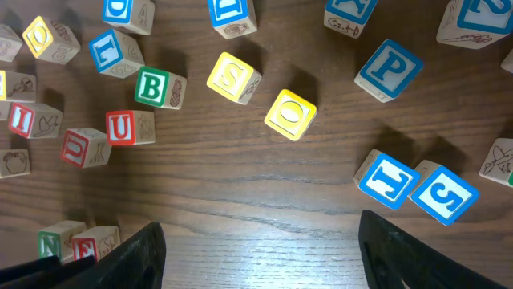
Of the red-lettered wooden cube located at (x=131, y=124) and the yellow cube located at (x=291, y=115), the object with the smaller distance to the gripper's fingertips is the yellow cube.
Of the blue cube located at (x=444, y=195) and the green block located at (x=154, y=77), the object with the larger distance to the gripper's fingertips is the green block.
